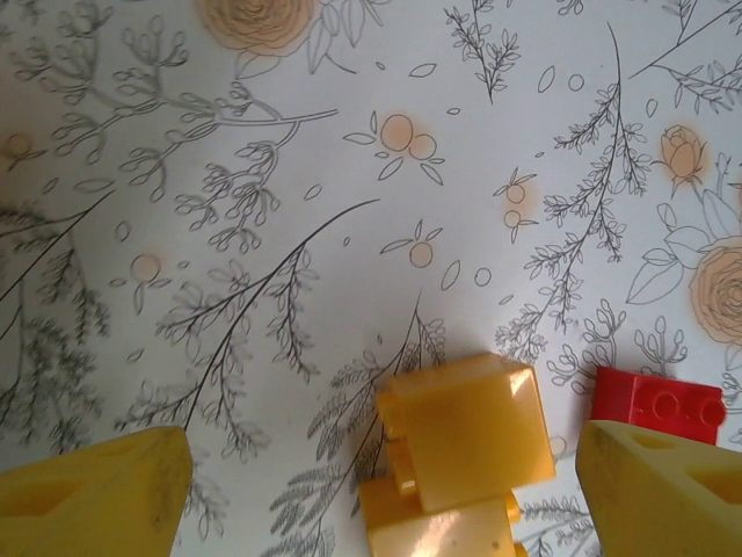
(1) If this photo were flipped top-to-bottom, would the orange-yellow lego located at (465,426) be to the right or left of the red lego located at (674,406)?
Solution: left
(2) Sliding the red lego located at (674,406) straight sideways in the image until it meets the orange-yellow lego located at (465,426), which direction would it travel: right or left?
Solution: left
